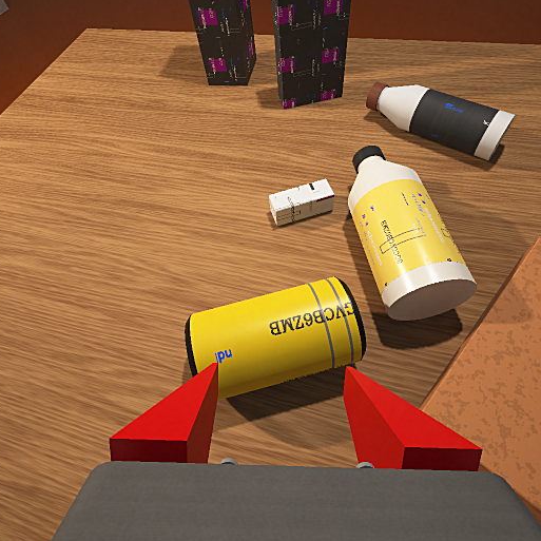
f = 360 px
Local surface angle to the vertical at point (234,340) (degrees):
78 deg
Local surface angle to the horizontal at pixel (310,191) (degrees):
0 deg
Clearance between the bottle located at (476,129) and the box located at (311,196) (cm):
12 cm
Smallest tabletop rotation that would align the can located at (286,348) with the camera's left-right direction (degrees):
14 deg
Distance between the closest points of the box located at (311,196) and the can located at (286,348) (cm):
10 cm
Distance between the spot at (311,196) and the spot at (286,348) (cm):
17 cm
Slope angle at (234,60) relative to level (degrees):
90 deg
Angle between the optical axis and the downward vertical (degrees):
31 deg
